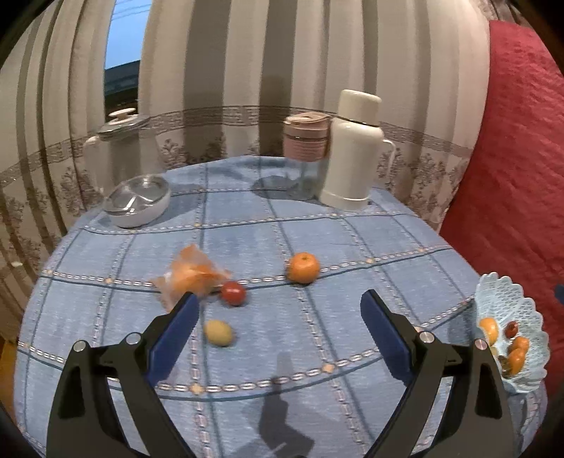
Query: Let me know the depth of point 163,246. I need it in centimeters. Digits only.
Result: 30.0
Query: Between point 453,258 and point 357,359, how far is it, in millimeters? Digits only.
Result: 314
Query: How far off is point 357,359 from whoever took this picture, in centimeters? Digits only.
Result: 18.8
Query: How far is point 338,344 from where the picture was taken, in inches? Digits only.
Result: 8.0
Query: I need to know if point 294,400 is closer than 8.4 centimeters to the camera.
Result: No
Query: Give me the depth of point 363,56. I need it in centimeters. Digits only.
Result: 47.1
